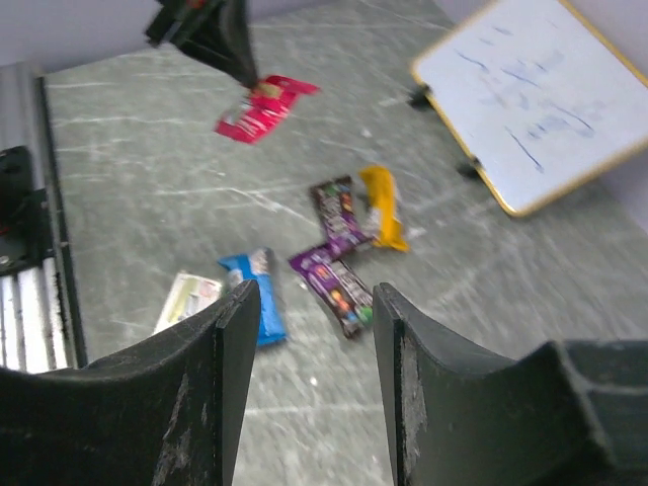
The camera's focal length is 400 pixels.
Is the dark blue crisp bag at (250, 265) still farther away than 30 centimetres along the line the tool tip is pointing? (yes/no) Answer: No
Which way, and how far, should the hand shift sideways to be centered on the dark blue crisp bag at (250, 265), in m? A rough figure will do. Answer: The horizontal offset in the image from the tool tip to the dark blue crisp bag at (250, 265) is 0.09 metres to the left.
